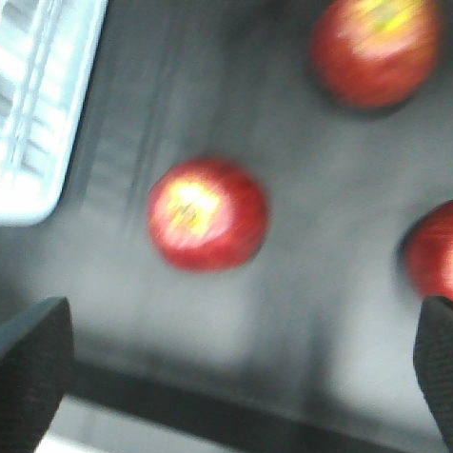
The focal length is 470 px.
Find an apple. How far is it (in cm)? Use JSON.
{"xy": [208, 213], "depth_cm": 25.0}
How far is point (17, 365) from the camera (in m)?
0.093
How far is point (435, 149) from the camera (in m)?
0.312
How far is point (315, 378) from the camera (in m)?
0.311
